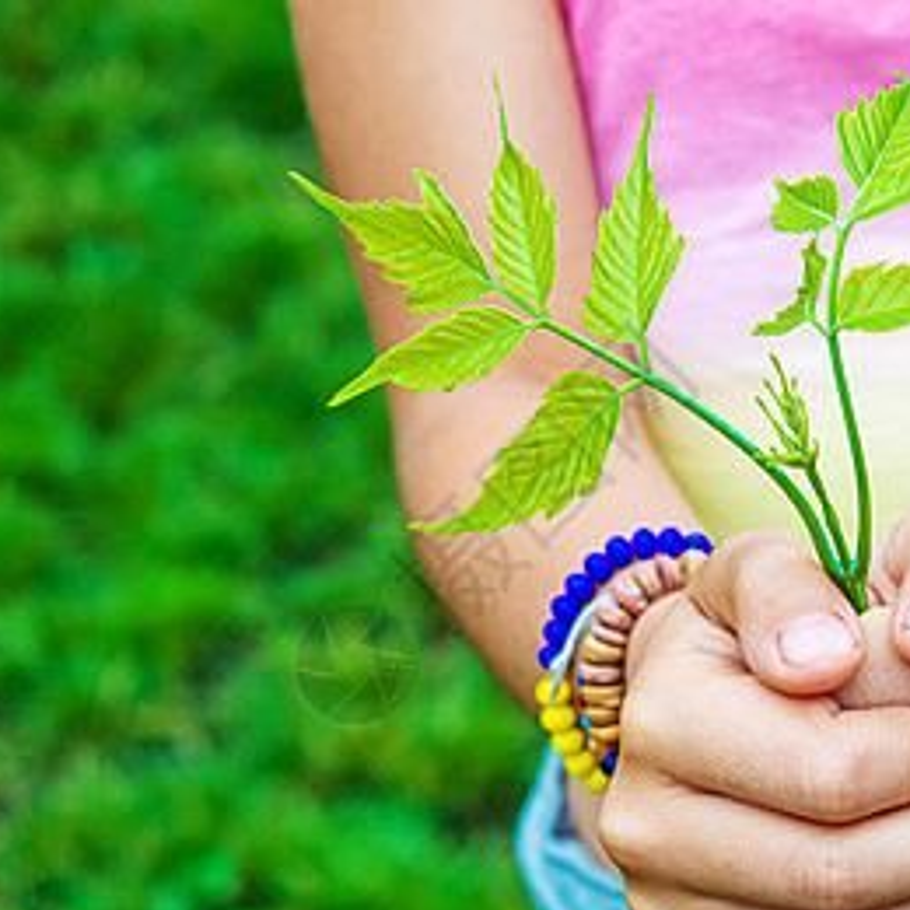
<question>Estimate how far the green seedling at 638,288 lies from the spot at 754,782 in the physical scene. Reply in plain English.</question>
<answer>About 4.5 inches.</answer>
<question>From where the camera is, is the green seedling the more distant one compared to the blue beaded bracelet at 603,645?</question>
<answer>no</answer>
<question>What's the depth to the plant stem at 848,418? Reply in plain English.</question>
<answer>I'd estimate 22.2 inches.</answer>
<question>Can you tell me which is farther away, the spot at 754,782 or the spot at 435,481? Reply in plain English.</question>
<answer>It's the spot at 435,481.</answer>
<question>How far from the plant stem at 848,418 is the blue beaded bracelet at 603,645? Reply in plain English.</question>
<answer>About 4.9 inches apart.</answer>
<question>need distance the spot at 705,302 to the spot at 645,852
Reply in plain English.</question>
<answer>About 7.5 inches apart.</answer>
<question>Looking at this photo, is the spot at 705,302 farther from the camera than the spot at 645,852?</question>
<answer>yes</answer>
